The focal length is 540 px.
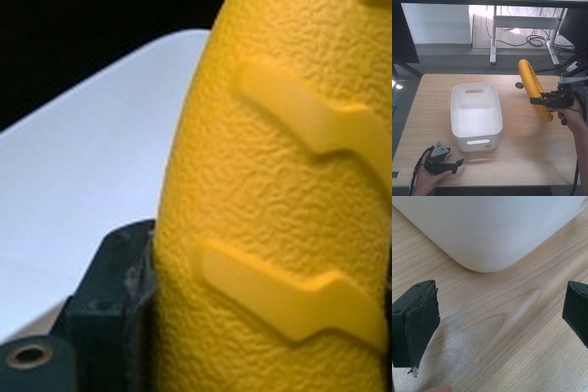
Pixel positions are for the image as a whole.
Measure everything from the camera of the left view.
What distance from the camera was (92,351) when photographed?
0.072m

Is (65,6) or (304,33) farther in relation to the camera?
(65,6)

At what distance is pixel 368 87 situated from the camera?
7.6 cm

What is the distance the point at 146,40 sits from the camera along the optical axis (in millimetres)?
1469

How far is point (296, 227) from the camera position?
0.075 m

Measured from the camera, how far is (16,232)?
0.383 meters

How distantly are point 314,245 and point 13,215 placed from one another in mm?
338

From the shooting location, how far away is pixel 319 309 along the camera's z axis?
74mm

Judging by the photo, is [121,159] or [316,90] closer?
[316,90]

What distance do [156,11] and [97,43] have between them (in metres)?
0.180

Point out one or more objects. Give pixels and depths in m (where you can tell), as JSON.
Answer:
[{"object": "white bin", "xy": [16, 220], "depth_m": 0.383}, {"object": "ring", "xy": [287, 245]}]

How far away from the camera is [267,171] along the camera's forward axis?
0.076m

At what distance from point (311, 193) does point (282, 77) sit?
0.017 metres

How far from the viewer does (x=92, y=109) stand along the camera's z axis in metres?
0.396

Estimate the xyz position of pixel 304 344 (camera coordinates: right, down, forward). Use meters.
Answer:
(0.015, 0.021, 0.074)

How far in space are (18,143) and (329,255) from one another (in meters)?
0.333

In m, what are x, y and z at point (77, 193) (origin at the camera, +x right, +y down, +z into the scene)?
(-0.088, -0.001, 0.404)

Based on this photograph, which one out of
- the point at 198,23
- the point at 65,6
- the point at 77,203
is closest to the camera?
the point at 77,203
